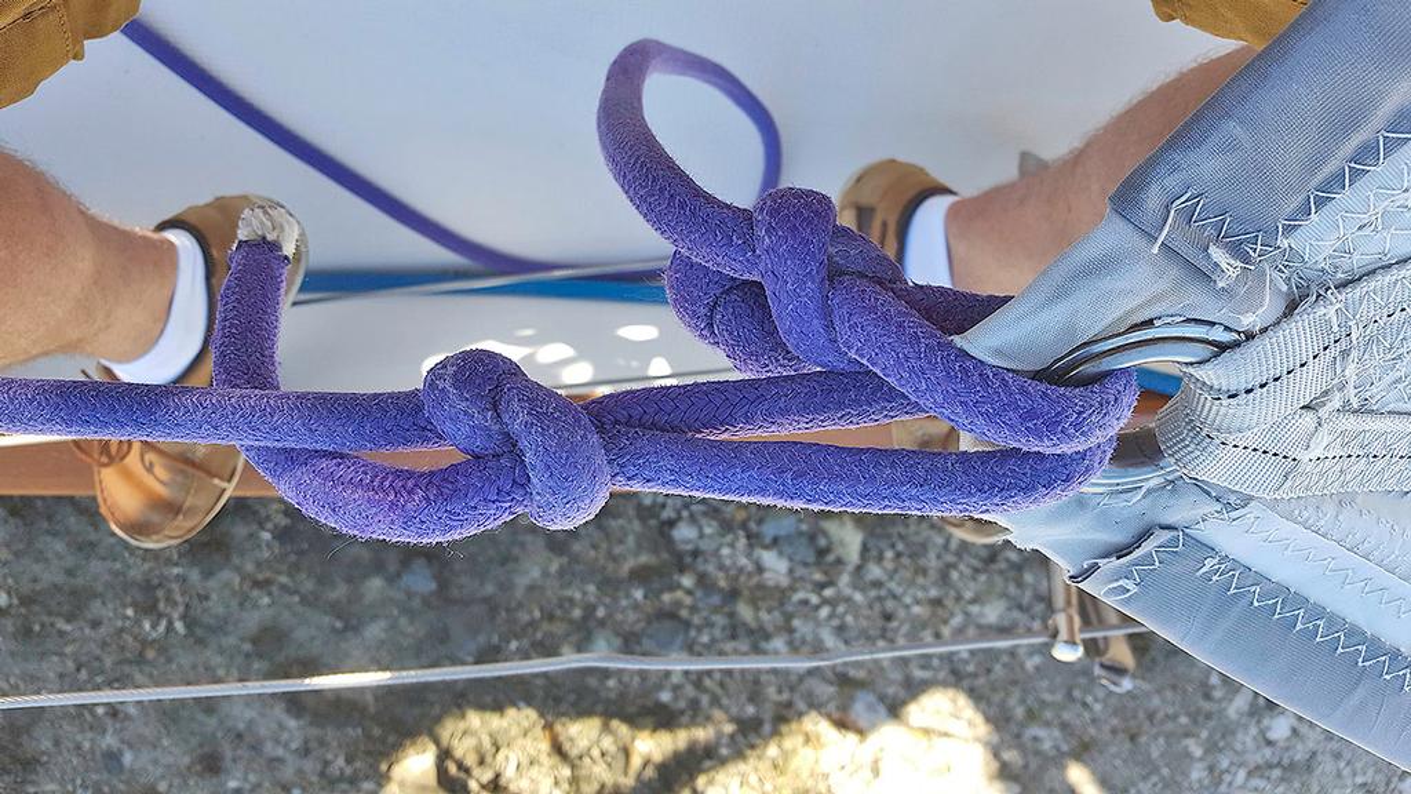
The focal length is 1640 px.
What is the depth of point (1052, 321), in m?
0.714
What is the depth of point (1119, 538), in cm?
82.3
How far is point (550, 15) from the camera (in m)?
1.073
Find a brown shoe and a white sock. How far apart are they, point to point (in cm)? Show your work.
Brown shoe: pixel (886, 228), depth ≈ 117.2 cm
White sock: pixel (178, 321), depth ≈ 114.4 cm
Difference across the image ≈ 50.3 cm
Depth difference = 117.2 - 114.4 = 2.8 cm
Total distance = √(difference across the image² + depth difference²) = √(50.3² + 2.8²) = 50.4 cm
